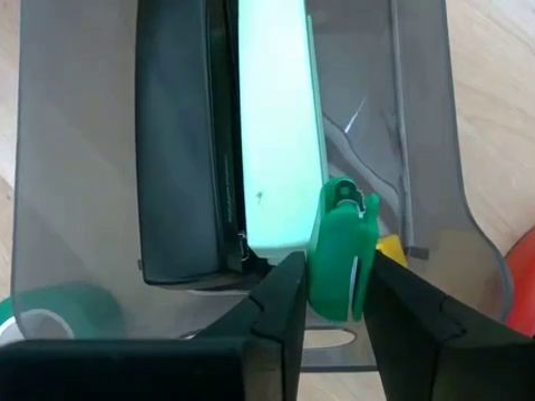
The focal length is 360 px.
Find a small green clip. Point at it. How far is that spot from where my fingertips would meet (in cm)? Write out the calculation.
Where the fingertips would meet: pixel (331, 264), depth ≈ 10.9 cm
Small green clip: pixel (346, 230), depth ≈ 8.9 cm
Forward = object depth - fingertip depth = 8.9 - 10.9 = -2.0 cm
Right of the fingertips ≈ 0.2 cm
Down from the fingertips ≈ -1.2 cm
Distance = √(forward² + right² + down²) = √((-2.0)² + 0.2² + (-1.2)²) = 2.3 cm
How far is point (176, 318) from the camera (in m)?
0.182
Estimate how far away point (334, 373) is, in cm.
17.3
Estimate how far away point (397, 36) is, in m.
0.185
